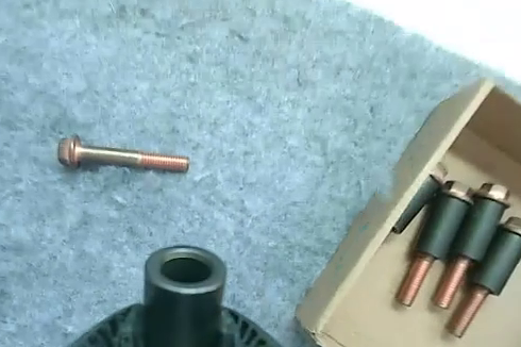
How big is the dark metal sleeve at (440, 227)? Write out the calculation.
Real span ≈ 3.5 cm
Endpoints: (428, 254), (454, 197)
Span in pixels = √((454 − 428)² + (254 − 197)²) = 63 px
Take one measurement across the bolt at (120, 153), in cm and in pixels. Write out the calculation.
Real span ≈ 6.8 cm
Endpoints: (59, 151), (176, 155)
Span in pixels = √((176 − 59)² + (155 − 151)²) = 117 px
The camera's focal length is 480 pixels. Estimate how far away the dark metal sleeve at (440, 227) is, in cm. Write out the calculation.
Depth = focal length × real span ÷ span in pixels = 480 × 3.5 ÷ 63 = 26.7 cm
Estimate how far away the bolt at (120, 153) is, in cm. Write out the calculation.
Depth = focal length × real span ÷ span in pixels = 480 × 6.8 ÷ 117 = 27.9 cm
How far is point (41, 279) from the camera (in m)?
0.292
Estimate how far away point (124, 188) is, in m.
0.291
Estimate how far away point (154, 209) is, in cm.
29.1
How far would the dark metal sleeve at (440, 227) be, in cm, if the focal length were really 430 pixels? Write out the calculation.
Depth = focal length × real span ÷ span in pixels = 430 × 3.5 ÷ 63 = 23.9 cm
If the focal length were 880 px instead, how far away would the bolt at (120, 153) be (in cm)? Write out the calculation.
Depth = focal length × real span ÷ span in pixels = 880 × 6.8 ÷ 117 = 51.1 cm
